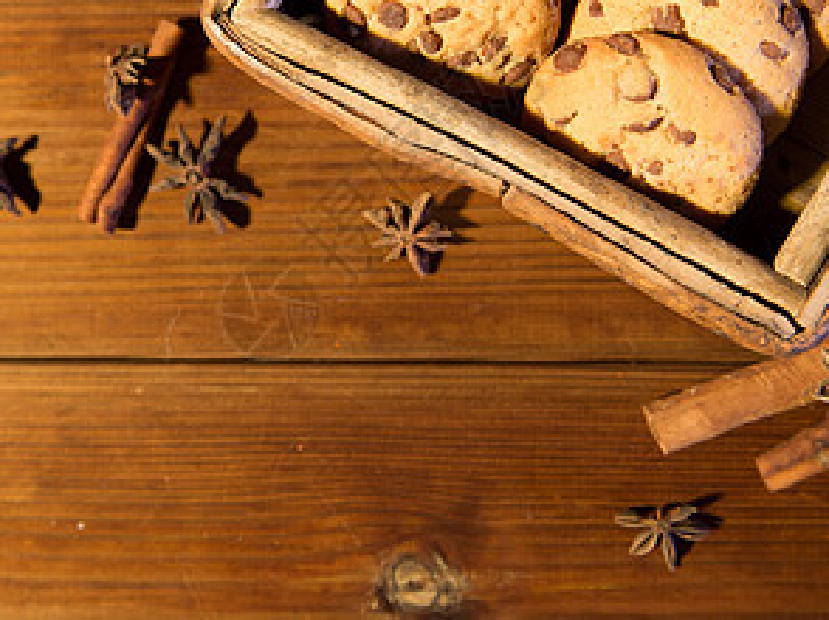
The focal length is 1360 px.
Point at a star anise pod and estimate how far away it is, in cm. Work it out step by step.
Position in the image: (198, 176)
Opposite edges: (179, 125), (221, 232)
Apparent size = √((221 − 179)² + (232 − 125)²) = 115 px
Physical size ≈ 3.0 cm
Depth = focal length × physical size ÷ apparent size = 1360 × 3.0 ÷ 115 = 35.5 cm
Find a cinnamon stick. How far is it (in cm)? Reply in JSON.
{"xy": [805, 373], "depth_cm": 34.8}
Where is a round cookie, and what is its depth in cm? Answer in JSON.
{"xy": [706, 18], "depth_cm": 30.3}
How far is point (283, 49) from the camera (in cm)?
29.3
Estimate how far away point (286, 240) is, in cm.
36.0
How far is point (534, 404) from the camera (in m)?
0.355
